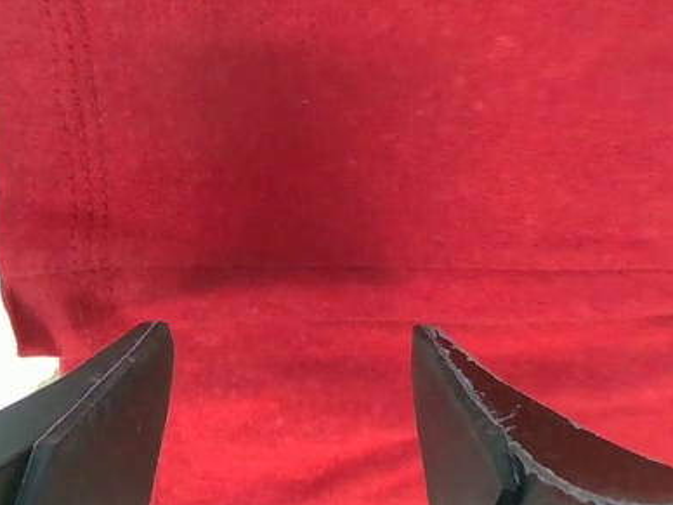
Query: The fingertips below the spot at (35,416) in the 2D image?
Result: No.
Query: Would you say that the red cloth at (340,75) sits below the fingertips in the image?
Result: No.
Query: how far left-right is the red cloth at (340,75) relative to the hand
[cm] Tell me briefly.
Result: My estimate is 1.1 cm to the right.
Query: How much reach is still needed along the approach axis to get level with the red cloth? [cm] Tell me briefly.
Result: It's 4.1 cm.
